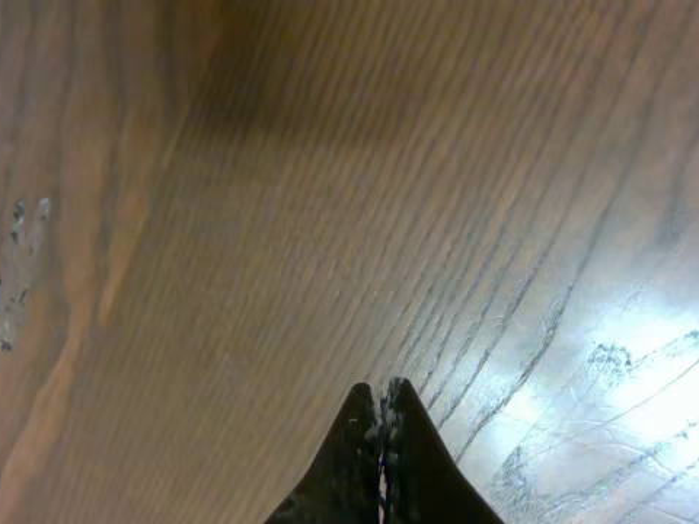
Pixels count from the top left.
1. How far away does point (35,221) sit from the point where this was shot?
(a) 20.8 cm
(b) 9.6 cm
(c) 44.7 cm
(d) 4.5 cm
(a)
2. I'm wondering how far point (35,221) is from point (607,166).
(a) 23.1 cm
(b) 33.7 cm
(a)
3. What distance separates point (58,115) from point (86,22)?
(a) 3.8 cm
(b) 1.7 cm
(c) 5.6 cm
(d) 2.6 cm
(a)
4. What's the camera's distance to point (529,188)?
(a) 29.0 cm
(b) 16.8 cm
(b)
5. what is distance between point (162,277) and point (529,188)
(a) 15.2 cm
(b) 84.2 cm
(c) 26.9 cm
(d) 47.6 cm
(a)
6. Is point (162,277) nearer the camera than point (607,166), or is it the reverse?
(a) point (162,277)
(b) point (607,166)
(b)
